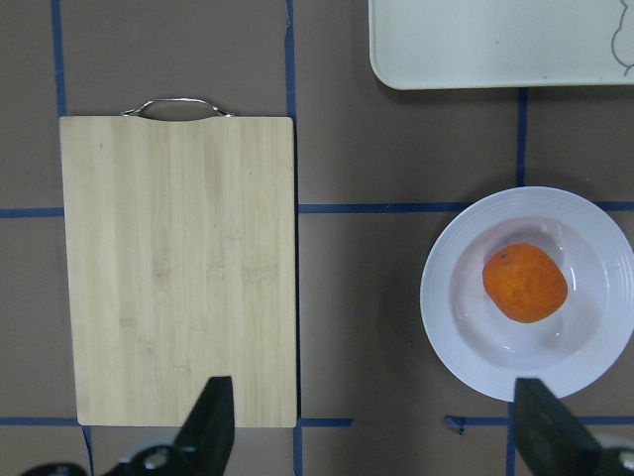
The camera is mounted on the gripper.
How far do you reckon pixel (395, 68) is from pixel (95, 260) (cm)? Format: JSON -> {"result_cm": 37.7}
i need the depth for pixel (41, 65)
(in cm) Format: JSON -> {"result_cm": 48.1}
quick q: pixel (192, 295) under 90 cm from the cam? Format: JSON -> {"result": true}
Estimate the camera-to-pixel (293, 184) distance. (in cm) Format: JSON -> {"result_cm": 48.4}
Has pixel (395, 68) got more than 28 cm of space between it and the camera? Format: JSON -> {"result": true}
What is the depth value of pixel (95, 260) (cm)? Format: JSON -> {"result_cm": 49.5}
